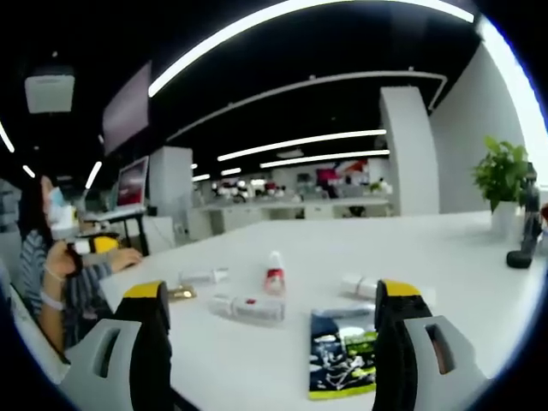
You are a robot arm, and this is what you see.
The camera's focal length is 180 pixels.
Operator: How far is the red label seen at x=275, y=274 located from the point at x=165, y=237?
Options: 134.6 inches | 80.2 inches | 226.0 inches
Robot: 80.2 inches
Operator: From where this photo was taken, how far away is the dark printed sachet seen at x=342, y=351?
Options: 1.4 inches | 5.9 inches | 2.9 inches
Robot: 5.9 inches
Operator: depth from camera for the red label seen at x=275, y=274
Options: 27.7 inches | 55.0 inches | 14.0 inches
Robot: 14.0 inches
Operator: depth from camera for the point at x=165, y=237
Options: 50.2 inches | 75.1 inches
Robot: 75.1 inches
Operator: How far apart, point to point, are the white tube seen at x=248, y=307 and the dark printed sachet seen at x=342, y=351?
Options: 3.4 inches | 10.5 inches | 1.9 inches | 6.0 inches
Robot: 6.0 inches
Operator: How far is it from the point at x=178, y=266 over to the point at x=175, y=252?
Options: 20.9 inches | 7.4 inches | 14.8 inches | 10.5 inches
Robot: 7.4 inches
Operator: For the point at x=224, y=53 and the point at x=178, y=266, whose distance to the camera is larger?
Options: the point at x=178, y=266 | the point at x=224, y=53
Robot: the point at x=224, y=53
